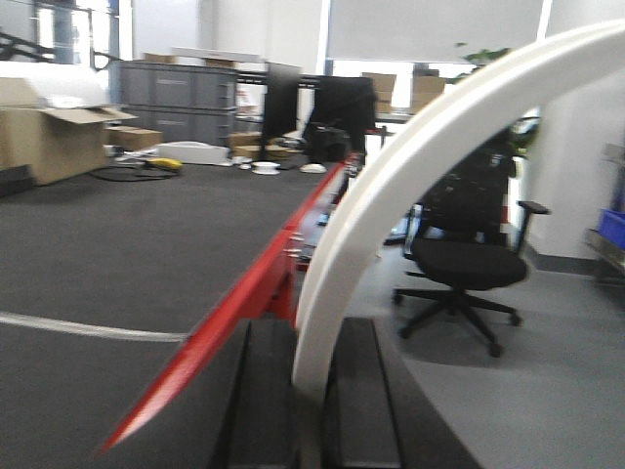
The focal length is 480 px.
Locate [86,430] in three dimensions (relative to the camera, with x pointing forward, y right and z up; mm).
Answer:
(541, -233, -241)

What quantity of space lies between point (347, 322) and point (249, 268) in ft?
3.042

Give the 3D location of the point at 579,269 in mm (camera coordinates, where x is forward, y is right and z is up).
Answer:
(3016, 1751, -353)

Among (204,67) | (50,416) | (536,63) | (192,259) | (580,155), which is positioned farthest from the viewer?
(580,155)

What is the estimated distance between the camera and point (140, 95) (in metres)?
2.567

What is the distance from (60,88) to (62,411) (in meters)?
1.885

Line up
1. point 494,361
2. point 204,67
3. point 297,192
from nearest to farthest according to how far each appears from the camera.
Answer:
point 297,192 → point 494,361 → point 204,67

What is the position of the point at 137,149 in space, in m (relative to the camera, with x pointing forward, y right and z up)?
(2.357, -0.775, 0.302)

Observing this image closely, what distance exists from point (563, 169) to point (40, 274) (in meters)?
2.890

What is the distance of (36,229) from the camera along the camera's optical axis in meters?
1.225

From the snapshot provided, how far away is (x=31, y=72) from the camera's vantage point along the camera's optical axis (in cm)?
202.2

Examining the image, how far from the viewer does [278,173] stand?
205.1cm

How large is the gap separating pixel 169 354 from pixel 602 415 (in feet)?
5.617

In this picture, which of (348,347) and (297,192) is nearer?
(348,347)

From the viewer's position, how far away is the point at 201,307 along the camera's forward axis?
842mm

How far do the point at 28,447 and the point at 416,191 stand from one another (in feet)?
1.883

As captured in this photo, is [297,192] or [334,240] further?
[297,192]

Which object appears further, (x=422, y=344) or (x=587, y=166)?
(x=587, y=166)

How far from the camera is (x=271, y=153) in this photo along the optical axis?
7.925ft

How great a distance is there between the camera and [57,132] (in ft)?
5.478

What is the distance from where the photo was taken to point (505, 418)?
1.693m

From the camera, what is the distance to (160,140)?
250.3 centimetres

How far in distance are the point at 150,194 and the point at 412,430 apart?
63.73 inches
